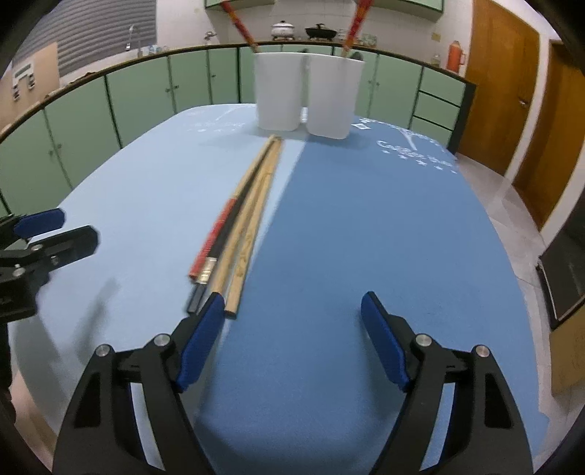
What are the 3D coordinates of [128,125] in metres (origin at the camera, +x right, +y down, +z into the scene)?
(-1.060, -0.734, 1.013)

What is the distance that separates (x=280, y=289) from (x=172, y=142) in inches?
11.69

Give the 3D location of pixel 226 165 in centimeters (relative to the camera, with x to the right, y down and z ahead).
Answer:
(-7.3, -8.1, 23.0)

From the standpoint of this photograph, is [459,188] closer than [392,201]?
No

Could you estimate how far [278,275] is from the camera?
13.8 cm

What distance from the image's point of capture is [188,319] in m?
0.084

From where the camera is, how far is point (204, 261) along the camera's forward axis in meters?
0.137

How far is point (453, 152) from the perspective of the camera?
1.455 m

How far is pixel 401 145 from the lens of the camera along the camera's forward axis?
11.94 inches

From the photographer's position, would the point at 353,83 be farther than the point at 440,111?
No

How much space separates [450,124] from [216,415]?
2082 millimetres

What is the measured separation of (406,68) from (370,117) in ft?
1.857

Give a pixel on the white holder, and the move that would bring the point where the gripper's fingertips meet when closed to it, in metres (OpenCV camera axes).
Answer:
(332, 96), offset (0.051, -0.225, 0.121)

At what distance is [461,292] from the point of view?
0.425 ft

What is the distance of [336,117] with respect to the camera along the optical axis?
273 mm

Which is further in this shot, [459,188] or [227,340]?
[459,188]

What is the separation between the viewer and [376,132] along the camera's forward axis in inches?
12.97

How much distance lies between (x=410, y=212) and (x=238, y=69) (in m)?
2.321
